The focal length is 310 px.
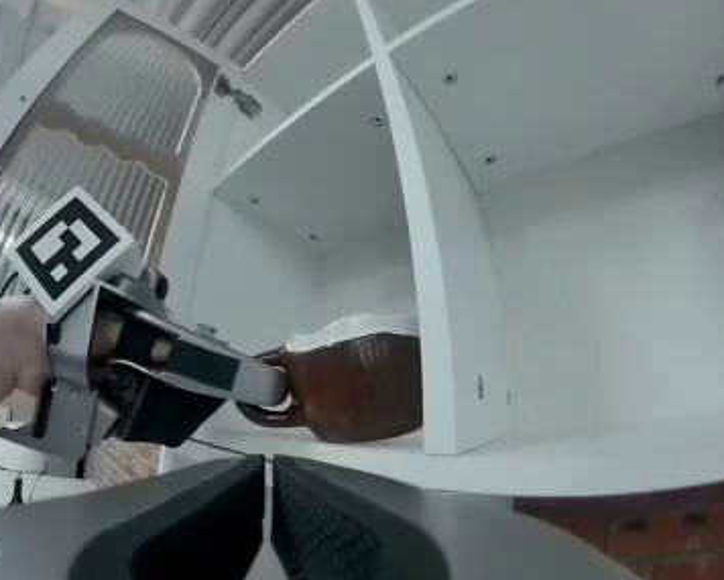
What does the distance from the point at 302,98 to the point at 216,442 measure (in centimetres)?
63.5

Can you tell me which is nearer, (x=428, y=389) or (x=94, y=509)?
(x=94, y=509)

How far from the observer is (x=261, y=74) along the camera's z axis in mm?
516

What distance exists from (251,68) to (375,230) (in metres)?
0.405

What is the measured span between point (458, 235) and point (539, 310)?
19.6 centimetres

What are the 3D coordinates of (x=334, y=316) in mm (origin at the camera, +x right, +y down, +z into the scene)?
(-43, 43, 500)

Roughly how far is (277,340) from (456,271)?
0.303 metres

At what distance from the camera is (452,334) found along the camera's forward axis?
0.152 meters

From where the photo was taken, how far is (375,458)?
14.4 centimetres

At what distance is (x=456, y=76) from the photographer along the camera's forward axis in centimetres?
27.0

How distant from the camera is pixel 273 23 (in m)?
0.902

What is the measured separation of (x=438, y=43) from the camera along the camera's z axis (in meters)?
0.240

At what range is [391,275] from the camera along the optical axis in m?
0.472

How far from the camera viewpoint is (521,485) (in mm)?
108

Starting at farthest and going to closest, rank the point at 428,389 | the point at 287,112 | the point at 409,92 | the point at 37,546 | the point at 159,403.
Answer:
the point at 287,112
the point at 409,92
the point at 159,403
the point at 428,389
the point at 37,546

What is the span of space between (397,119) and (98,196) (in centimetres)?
31.8

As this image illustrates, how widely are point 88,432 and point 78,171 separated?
300 mm

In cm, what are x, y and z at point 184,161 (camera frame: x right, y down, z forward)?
(-23.5, -18.4, 35.9)

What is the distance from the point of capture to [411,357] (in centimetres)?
17.8

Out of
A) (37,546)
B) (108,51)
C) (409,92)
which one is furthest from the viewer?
(108,51)

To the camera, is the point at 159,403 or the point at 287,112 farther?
the point at 287,112

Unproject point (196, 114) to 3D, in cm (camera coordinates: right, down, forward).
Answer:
(-24.1, -28.3, 39.7)

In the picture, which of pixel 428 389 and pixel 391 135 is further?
pixel 391 135
